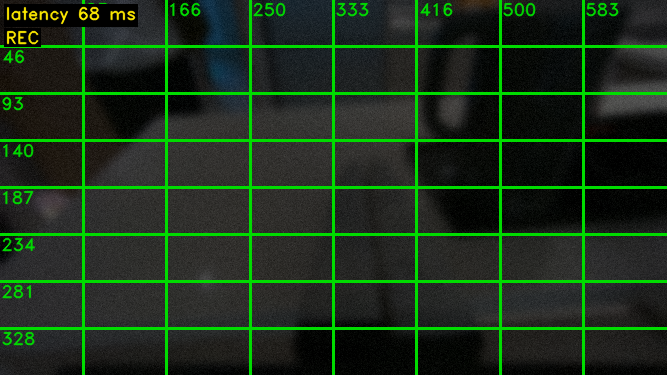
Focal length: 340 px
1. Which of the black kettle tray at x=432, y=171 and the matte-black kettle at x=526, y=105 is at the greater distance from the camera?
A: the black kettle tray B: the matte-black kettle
A
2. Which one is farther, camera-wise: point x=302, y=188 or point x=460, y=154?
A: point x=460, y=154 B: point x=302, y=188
B
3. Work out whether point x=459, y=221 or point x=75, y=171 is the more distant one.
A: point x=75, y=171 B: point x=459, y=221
A
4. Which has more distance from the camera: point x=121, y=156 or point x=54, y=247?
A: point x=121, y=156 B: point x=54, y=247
A
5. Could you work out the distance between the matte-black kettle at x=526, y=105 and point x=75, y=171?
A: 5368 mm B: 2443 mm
B
